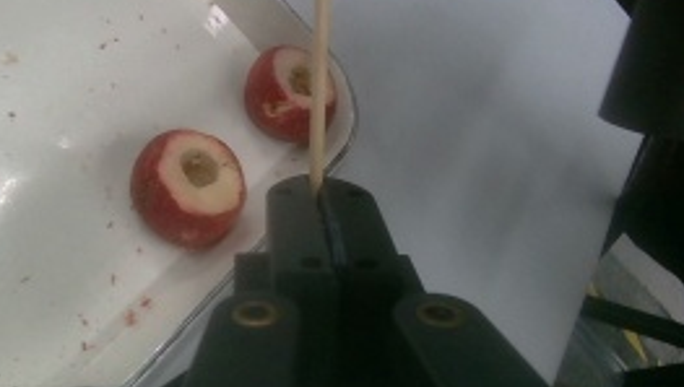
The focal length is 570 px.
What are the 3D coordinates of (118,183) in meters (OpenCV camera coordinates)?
(-0.059, -0.003, 0.142)

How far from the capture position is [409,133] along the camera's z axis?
0.751ft

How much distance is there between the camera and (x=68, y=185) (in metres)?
0.134

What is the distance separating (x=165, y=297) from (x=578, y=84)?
0.282 metres

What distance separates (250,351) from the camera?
6.3cm

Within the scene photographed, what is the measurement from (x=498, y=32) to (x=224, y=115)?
0.620 feet

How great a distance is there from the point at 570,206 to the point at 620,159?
0.240 ft

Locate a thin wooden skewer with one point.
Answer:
[321,22]

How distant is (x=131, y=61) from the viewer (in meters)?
0.160

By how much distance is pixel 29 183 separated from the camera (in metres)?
0.128

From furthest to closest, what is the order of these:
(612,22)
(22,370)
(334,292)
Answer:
(612,22) > (22,370) > (334,292)

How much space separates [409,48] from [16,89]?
16.8cm

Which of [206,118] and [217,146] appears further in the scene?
[206,118]

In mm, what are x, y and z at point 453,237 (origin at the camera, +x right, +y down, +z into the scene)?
(41, 16, 219)

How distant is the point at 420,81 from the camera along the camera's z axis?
24.7 cm

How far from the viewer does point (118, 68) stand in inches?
6.14

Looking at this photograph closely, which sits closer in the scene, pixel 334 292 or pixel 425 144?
pixel 334 292

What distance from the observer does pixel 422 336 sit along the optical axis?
0.220ft
